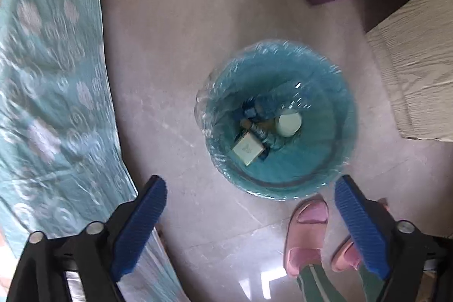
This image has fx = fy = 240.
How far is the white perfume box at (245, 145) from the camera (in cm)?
47.0
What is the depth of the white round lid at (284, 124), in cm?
55.4
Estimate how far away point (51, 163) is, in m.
0.248
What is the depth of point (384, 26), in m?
0.525
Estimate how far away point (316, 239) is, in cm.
58.2
